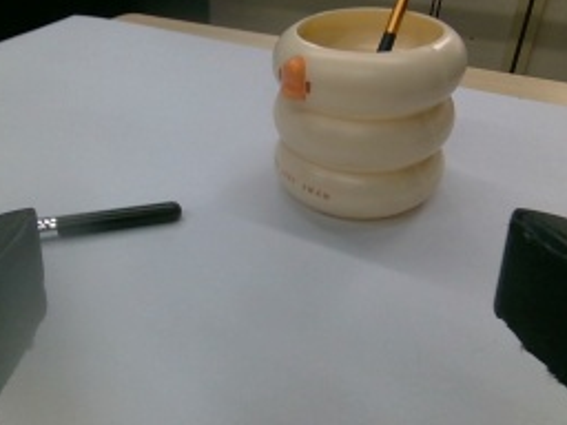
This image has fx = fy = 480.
Query: What's the straight distance from the spot at pixel (260,16) over to the handle near (107,220), in inches? A rough figure will do.
Result: 64 inches
Query: Please give distance of the spot at pixel (191,237) from the spot at pixel (486,12). Answer in inches. A rough figure will do.
Result: 55 inches
Query: In this image, is the spot at pixel (486,12) over 30 inches away from the camera? Yes or no?
Result: yes
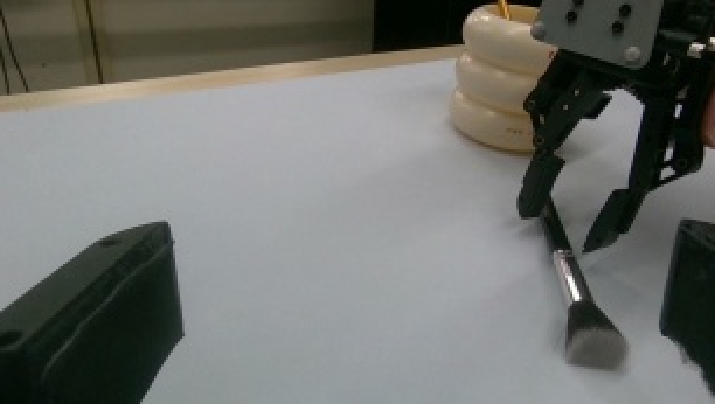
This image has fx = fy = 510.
Query: What's the straight distance from the brush near (575,300) over to the holder near (498,75), in inches? A rough figure will do.
Result: 8 inches
Query: Please give distance of the spot at pixel (279,328) from the spot at pixel (262,45). Answer in inches. A rough figure will do.
Result: 63 inches
Query: In this image, is the holder near (498,75) over 23 inches away from the camera? Yes or no?
Result: no
